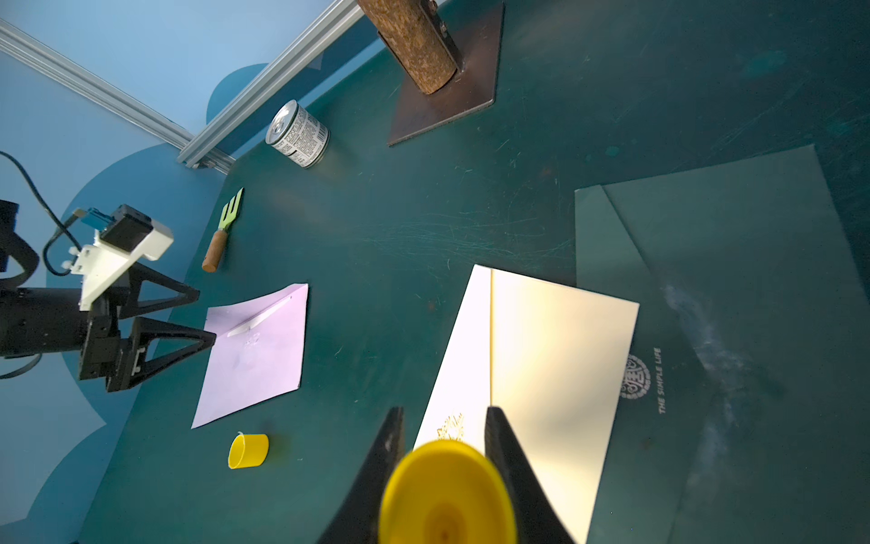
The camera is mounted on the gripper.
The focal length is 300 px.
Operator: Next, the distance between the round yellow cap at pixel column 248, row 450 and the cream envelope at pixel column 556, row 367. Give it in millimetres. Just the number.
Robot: 302
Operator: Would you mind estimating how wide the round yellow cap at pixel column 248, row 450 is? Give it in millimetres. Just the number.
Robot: 37
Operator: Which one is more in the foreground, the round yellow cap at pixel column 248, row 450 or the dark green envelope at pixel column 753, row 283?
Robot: dark green envelope
